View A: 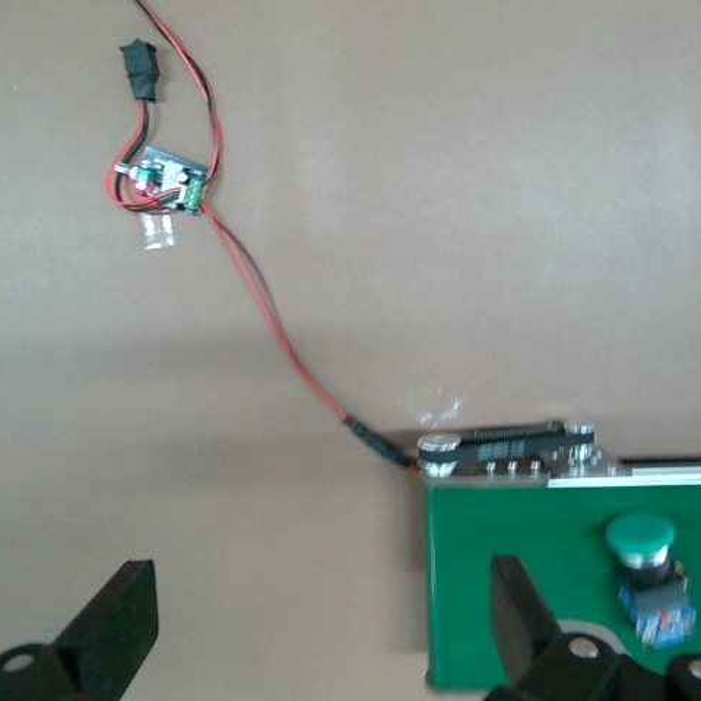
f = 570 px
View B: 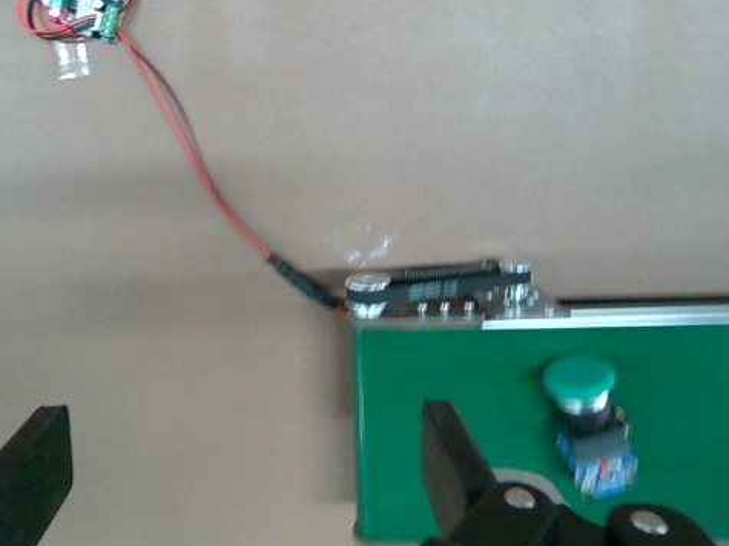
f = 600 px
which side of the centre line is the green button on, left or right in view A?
Right

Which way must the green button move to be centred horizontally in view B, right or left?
Left

